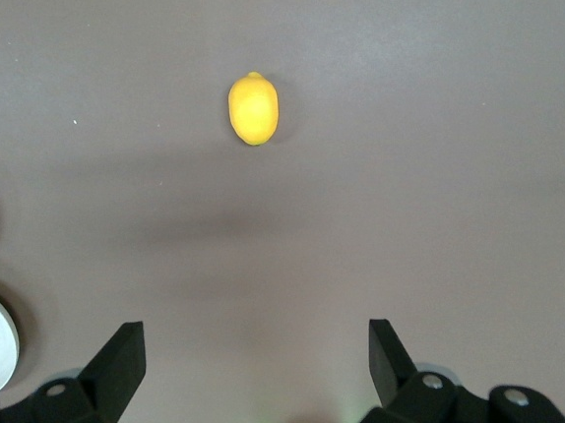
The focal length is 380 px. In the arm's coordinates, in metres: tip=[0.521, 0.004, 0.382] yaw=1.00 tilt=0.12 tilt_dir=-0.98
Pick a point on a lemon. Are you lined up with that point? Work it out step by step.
Lemon: at (254, 113)
Spot straight below the gripper: (285, 169)
Error right in the picture ≈ -0.035 m
Error up in the picture ≈ 0.080 m
Picture right, in the arm's axes = (cos(yaw), sin(yaw)) = (cos(1.00), sin(1.00)) = (0.540, 0.841)
Picture up, in the arm's axes = (-sin(yaw), cos(yaw)) = (-0.841, 0.540)
Move = error right × picture right + error up × picture up = -0.035 × (0.540, 0.841) + 0.080 × (-0.841, 0.540) = (-0.086, 0.014) m
New position = tip + move = (0.521, 0.004) + (-0.086, 0.014) = (0.435, 0.018) m
Length of the move = √((-0.086)² + 0.014²) = 0.087 m
Lined up (within 0.02 m)? 0.087 ≥ 0.02, so no
